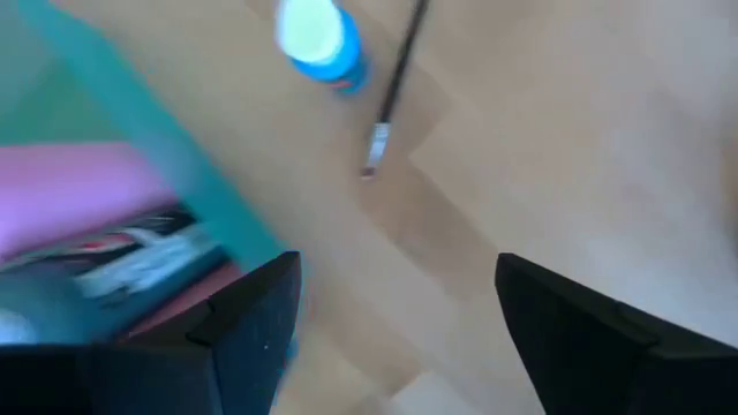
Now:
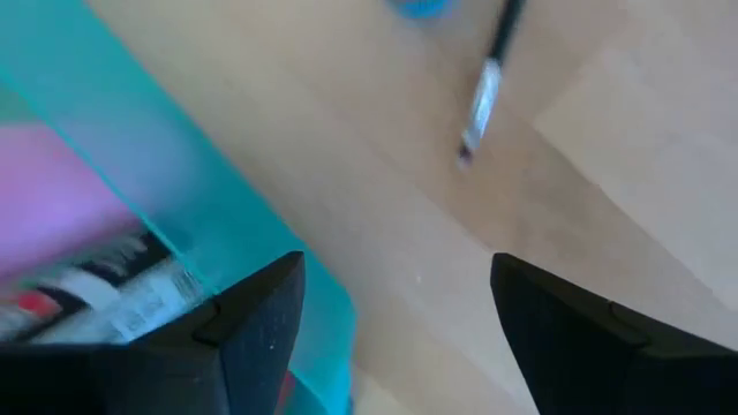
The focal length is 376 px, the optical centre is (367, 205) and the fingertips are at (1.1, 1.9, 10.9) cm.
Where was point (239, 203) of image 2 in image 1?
[227, 198]
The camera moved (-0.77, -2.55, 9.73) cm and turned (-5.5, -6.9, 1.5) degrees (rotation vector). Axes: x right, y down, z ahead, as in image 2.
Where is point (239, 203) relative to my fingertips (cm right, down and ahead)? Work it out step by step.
Same point in image 1: (227, 198)
Lens distortion: small
Without the rotation = (227, 198) rotated by (5.5, 6.9, -1.5) degrees = (275, 166)
Disparity in y = 166 − 203 = -37 px
Pixels from centre = 166 − 205 = -39 px
Depth = (focal length × move down − pixels from centre × move ahead) / disparity = (376 × (-2.55) − (-39) × 9.73) / (-37) = (-958.8 − (-379.47)) / (-37) = -579.33 / (-37) = 15.7 cm
Right of the camera = (x − centre x) × depth / focal length = (239 − 367) × 15.7 / 376 = -5.3 cm
Down from the camera = (y − centre y) × depth / focal length = (203 − 205) × 15.7 / 376 = -0.1 cm
From the fingertips = (right, down, depth) − fingertips = (-5.3, -0.1, 15.7) − (1.1, 1.9, 10.9) = (-6.4, -2.0, 4.8) cm
Between the fingers? no
